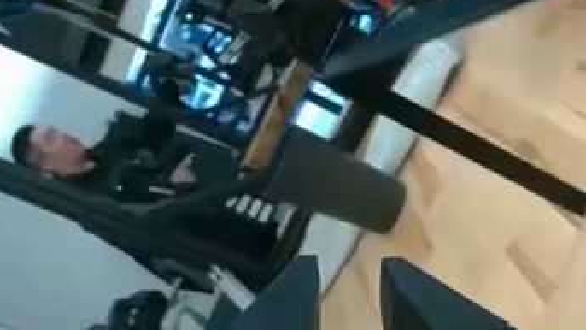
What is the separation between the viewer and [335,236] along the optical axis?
675 millimetres

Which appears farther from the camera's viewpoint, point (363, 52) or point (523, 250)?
point (523, 250)

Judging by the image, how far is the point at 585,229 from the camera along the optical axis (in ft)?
0.993

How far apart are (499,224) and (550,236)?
55 mm

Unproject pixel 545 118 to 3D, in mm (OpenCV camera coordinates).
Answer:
(176, -32, 382)

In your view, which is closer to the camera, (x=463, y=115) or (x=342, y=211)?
(x=463, y=115)

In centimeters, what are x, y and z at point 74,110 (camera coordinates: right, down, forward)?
(-164.2, -40.9, 425.7)

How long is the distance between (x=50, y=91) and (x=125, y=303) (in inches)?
142.99

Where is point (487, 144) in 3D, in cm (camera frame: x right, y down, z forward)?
(8.3, -0.9, 23.4)

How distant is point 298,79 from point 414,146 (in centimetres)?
123.2

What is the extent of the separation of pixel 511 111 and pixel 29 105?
4401 millimetres

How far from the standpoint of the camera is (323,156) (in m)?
0.524

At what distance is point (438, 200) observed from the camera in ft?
1.581

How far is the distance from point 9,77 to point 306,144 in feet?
14.154

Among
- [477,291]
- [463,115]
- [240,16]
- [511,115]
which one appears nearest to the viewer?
[477,291]

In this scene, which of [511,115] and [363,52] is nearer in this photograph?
[363,52]

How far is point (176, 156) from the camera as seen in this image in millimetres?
2256

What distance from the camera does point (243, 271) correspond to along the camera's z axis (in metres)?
0.832

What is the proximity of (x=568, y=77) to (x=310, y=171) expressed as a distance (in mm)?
232

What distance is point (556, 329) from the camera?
0.959 ft

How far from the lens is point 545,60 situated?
1.357 ft

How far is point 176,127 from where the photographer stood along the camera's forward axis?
2408 mm

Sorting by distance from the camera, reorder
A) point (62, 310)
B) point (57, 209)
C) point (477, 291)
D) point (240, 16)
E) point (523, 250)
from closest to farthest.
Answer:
point (523, 250) < point (477, 291) < point (240, 16) < point (57, 209) < point (62, 310)
